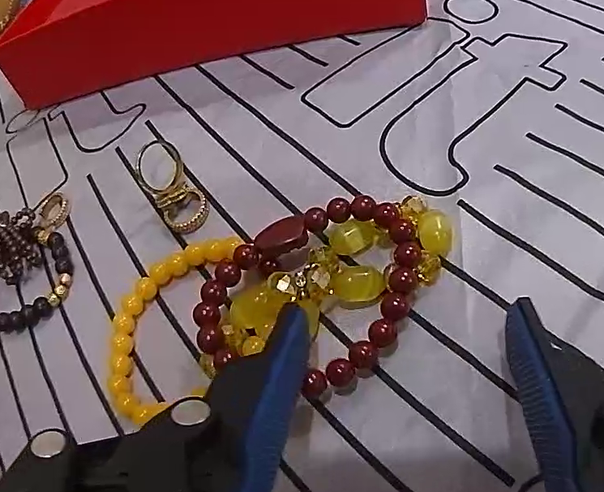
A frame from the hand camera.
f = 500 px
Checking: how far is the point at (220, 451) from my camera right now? Roughly 78 millimetres
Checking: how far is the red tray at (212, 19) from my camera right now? Roughly 213 millimetres
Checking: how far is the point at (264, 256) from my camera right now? Roughly 154 millimetres
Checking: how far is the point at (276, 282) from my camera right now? Roughly 146 millimetres
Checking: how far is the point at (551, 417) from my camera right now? Roughly 75 millimetres
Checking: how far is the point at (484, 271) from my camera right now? Roughly 138 millimetres
